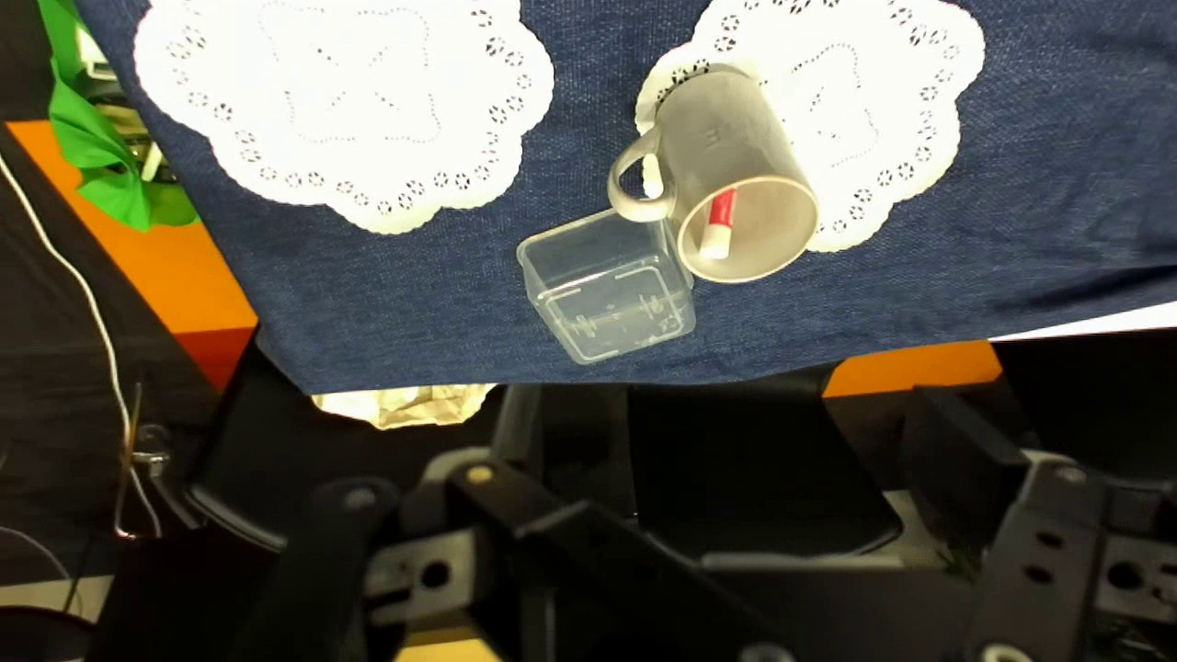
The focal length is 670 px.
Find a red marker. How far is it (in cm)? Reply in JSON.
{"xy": [717, 231], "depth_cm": 43.0}
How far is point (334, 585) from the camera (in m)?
0.089
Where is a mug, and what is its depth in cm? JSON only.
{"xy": [717, 143], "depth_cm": 40.6}
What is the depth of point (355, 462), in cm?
91.5
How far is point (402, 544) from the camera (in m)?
0.110
